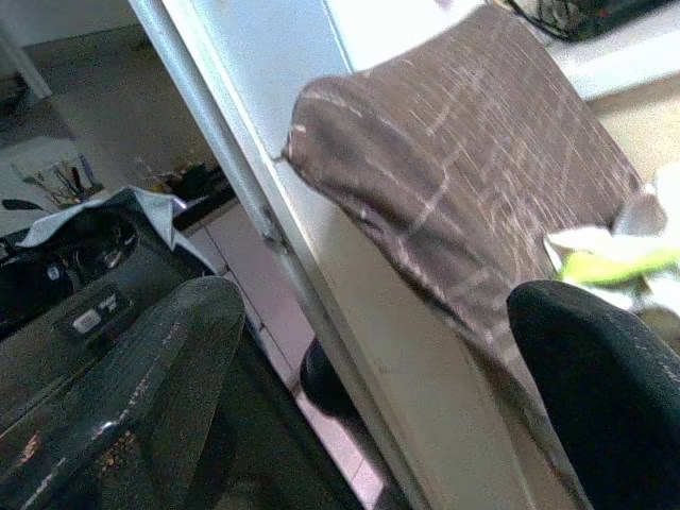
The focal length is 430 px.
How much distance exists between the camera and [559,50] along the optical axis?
1.770 ft

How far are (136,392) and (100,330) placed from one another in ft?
1.086

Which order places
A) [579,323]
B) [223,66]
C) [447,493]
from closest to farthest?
[579,323], [223,66], [447,493]

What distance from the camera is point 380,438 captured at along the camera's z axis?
0.624 metres

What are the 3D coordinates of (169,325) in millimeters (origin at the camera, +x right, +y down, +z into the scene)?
(-30, 12, 73)

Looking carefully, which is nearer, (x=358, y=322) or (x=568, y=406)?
(x=568, y=406)

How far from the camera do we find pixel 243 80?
1.251 feet

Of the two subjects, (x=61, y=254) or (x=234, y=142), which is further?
(x=61, y=254)

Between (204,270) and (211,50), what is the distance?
0.678ft

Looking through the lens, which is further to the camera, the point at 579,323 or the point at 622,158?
the point at 622,158

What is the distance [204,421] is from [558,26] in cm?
69.0

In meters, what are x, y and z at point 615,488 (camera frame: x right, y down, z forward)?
(0.043, 0.036, 0.068)

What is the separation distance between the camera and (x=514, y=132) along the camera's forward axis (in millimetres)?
327

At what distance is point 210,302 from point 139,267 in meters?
0.341

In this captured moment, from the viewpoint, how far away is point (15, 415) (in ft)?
0.968

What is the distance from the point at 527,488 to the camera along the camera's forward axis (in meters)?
0.492

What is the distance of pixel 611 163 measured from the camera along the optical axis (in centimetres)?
41.3

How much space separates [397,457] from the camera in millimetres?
633

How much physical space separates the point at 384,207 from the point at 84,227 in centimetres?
39.5

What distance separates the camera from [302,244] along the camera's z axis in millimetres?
458

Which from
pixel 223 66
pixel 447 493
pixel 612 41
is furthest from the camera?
pixel 447 493

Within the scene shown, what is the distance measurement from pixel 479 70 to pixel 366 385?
39.7 cm

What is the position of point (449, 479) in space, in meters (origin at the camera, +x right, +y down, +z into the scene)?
(0.144, 0.305, 0.590)
